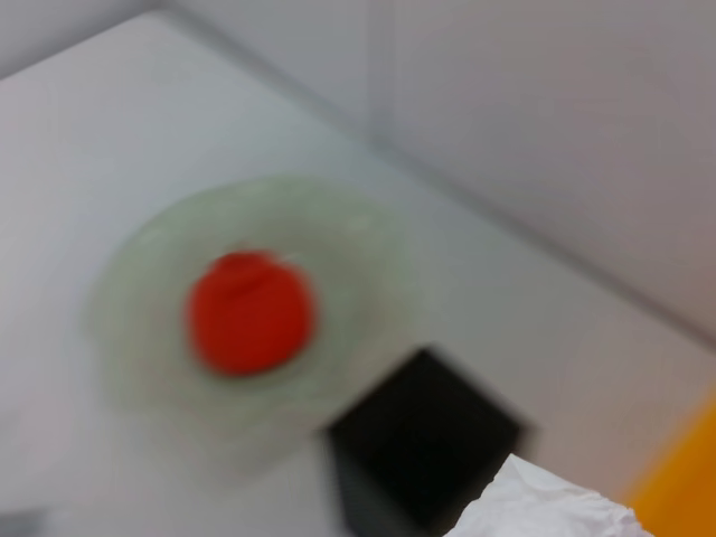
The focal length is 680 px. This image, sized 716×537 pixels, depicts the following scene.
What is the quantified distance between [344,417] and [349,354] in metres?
0.149

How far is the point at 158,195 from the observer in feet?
1.940

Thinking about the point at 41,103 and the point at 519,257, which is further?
the point at 41,103

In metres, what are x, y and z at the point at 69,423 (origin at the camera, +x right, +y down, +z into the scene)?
(-0.196, 0.102, 0.453)

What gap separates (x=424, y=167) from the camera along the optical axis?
593mm

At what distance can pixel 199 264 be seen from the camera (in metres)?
0.493

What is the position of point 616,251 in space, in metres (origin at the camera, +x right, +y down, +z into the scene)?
(0.179, -0.013, 0.485)

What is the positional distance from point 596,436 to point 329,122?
37.3 centimetres

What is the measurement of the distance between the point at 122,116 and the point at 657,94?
0.495 meters

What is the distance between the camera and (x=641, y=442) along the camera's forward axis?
415 mm

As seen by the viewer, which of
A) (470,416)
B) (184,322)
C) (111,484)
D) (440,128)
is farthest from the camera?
(440,128)

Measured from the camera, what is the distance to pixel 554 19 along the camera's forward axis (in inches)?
16.12

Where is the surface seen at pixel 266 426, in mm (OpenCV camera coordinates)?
(-64, 101, 439)

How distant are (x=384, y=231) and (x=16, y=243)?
30.6cm

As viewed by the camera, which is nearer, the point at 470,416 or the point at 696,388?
the point at 470,416

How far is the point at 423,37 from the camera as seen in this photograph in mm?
505

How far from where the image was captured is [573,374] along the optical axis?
44.8 cm

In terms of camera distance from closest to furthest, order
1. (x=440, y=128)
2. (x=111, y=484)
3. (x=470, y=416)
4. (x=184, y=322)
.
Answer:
(x=470, y=416) < (x=111, y=484) < (x=184, y=322) < (x=440, y=128)

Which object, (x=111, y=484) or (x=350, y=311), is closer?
(x=111, y=484)

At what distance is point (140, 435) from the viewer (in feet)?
1.451

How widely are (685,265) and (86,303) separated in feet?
1.403

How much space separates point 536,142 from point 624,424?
0.199 m

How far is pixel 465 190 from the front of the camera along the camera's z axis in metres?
0.571
